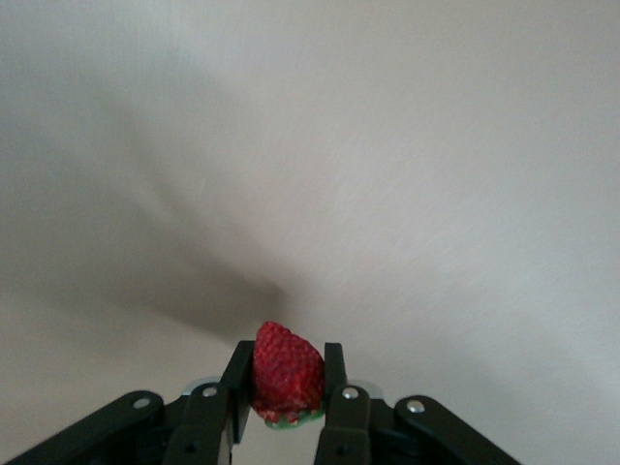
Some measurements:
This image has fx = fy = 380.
What distance is the spot at pixel (x=527, y=200) from the camera at (centimetres)? Return JSON. Answer: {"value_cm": 18.6}
From the camera's point of view, which is nearer: the spot at pixel (x=154, y=441) or the red strawberry @ (x=288, y=380)? Return JSON. Answer: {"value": "spot at pixel (x=154, y=441)"}
What depth does the camera see the spot at pixel (x=528, y=242) at (centimetres)? Return JSON. Answer: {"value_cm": 19.0}
Determine the additional camera distance of the spot at pixel (x=301, y=90) over the spot at pixel (x=214, y=409). [centimetres] Return JSON. Answer: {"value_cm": 5.7}
How far is the spot at pixel (x=436, y=60) from me, looking through this camera (centimetres)? Return JSON. Answer: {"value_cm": 16.8}
What's the range from the camera to the spot at pixel (x=153, y=111) (centimetres)? Return JSON. Answer: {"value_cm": 16.0}
What is the true 3D distance from the red strawberry @ (x=288, y=380) to the spot at pixel (x=301, y=90) (centimetres)? Return JSON. Answer: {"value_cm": 11.9}
